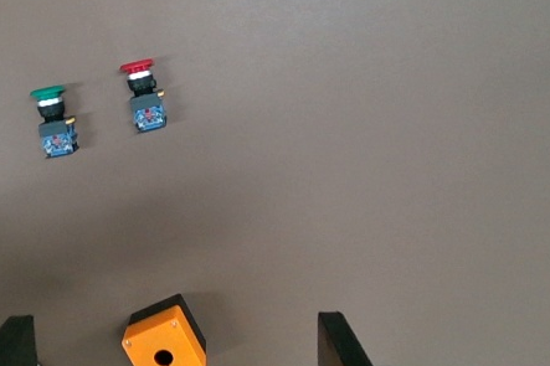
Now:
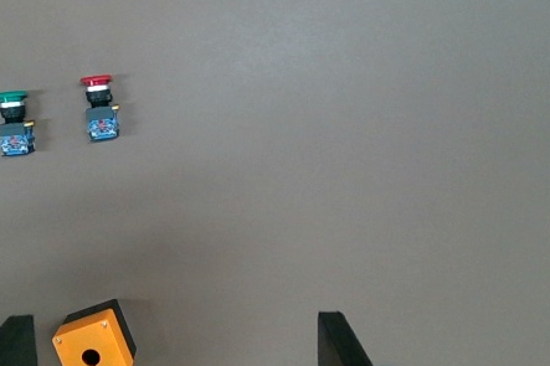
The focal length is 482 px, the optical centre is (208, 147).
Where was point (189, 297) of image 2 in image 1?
[256, 285]
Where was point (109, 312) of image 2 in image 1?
[177, 308]
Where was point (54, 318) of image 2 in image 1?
[118, 318]
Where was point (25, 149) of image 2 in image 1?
[69, 148]
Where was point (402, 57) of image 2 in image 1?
[471, 5]
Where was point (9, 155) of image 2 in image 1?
[53, 156]
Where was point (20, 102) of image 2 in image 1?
[58, 98]
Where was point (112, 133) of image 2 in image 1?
[160, 121]
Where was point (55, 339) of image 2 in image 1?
[124, 341]
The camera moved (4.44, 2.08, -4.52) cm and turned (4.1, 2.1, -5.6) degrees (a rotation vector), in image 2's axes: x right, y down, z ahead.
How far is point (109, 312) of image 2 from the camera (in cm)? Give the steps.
Match in image 1: (177, 308)
Lens distortion: small
With the camera's turn undone = (177, 308) rotated by (-4.1, -2.1, 5.6) degrees = (140, 343)
Shift in x = 140 - 109 = 31 px
Pixels from centre = 140 - 208 = -68 px
Depth = (focal length · move right - pixels from centre · move ahead) / shift = (482 · 4.44 - (-68) · (-4.52)) / 31 = (2140.08 - 307.36) / 31 = 1832.72 / 31 = 59.1 cm
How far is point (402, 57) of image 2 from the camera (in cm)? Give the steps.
Match in image 1: (471, 5)
Lens distortion: small
With the camera's turn undone = (471, 5) rotated by (-4.1, -2.1, 5.6) degrees = (455, 68)
Shift in x = 455 - 402 = 53 px
Pixels from centre = 455 - 208 = 247 px
Depth = (focal length · move right - pixels from centre · move ahead) / shift = (482 · 4.44 - 247 · (-4.52)) / 53 = (2140.08 - (-1116.44)) / 53 = 3256.52 / 53 = 61.4 cm
